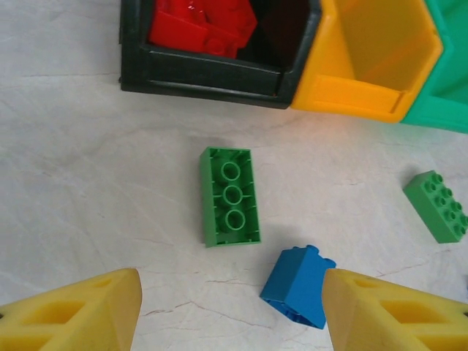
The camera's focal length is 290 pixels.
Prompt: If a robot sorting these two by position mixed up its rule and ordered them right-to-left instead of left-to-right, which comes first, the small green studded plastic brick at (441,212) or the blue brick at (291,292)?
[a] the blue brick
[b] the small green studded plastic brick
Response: [b] the small green studded plastic brick

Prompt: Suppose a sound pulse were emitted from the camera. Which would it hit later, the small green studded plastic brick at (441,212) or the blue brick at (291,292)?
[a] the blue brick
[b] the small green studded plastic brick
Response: [b] the small green studded plastic brick

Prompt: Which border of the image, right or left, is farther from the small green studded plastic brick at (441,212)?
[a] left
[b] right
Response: [a] left

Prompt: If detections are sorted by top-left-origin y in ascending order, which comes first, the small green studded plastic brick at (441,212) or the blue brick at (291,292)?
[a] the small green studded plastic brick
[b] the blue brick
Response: [a] the small green studded plastic brick

